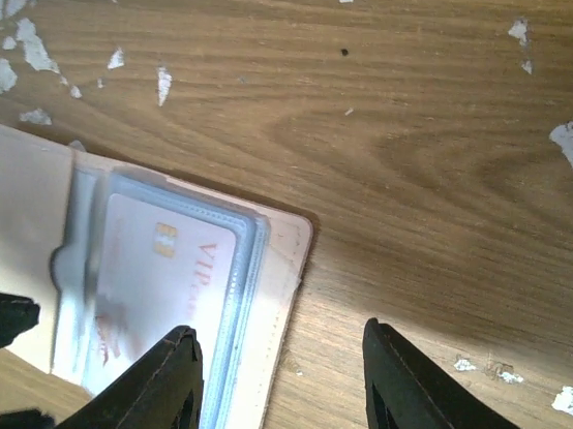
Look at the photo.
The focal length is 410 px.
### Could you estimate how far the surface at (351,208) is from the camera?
13.0cm

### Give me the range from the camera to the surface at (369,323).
9.3cm

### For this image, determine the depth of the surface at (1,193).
18.7cm

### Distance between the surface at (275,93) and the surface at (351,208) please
4.6cm

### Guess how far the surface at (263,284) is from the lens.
13.9cm

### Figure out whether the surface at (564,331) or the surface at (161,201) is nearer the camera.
The surface at (564,331)

